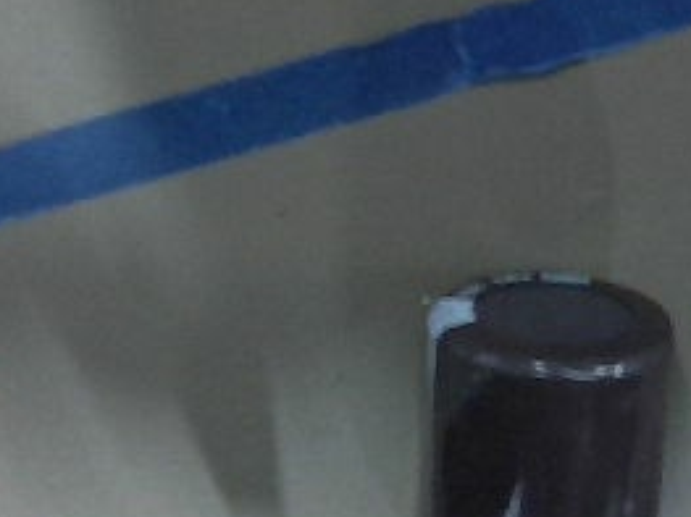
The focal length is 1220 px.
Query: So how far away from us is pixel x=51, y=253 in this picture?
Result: 16.5 cm
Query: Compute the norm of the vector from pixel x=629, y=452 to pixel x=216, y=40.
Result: 7.1 cm
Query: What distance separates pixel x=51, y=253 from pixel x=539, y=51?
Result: 6.9 cm
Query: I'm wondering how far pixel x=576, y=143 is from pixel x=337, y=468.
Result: 5.6 cm
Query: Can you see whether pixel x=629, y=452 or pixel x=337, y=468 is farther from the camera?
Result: Pixel x=337, y=468
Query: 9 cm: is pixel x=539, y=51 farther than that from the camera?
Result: Yes
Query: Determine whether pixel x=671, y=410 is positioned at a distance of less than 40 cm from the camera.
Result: Yes
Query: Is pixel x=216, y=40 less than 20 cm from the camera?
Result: Yes
